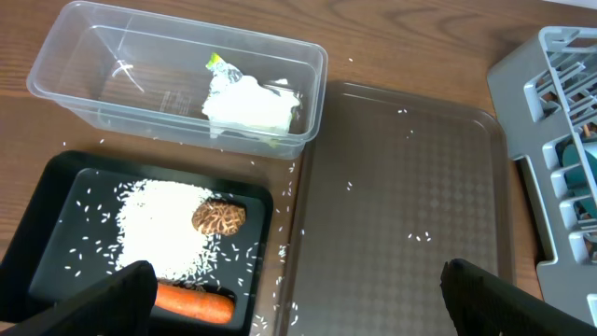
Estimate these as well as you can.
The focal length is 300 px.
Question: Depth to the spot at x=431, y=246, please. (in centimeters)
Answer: 40.3 centimeters

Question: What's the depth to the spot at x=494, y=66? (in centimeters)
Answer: 49.5 centimeters

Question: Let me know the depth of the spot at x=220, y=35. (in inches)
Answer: 14.8 inches

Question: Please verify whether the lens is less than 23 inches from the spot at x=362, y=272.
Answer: yes

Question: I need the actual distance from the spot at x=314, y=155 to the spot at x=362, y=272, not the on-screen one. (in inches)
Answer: 6.5 inches

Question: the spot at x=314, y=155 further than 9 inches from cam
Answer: yes

